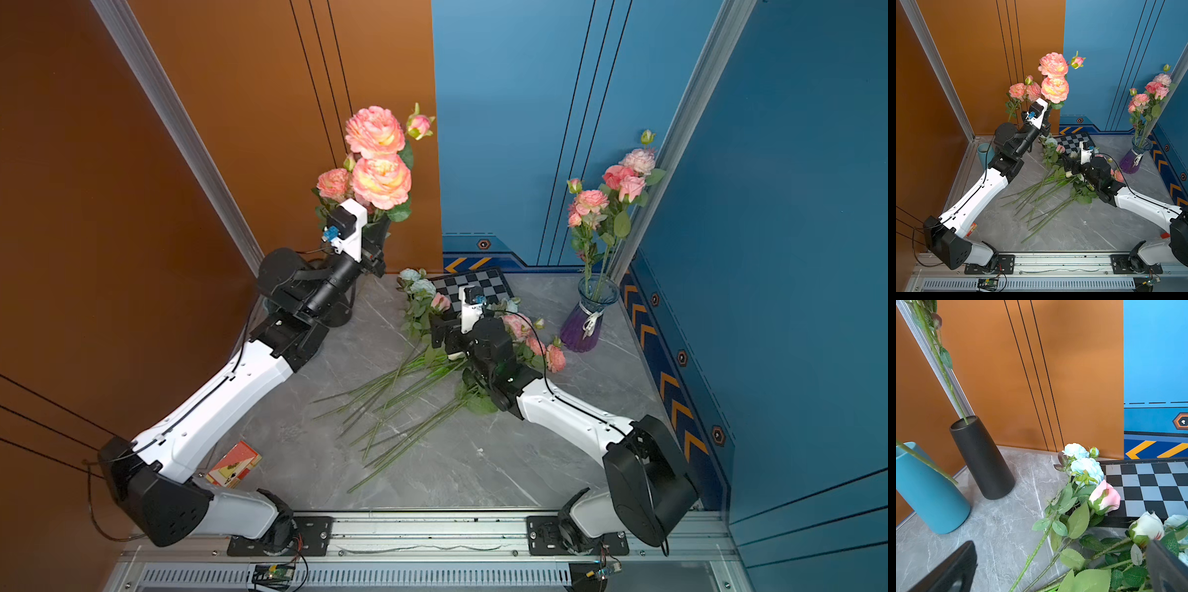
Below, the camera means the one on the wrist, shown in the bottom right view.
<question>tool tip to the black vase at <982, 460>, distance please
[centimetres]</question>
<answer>38.3 centimetres.</answer>
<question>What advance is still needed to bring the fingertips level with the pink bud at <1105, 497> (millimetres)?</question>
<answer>193 millimetres.</answer>
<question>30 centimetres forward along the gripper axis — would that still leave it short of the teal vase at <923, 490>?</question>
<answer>No.</answer>
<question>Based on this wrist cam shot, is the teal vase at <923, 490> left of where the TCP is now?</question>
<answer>Yes.</answer>
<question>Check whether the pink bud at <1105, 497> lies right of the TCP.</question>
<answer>Yes.</answer>
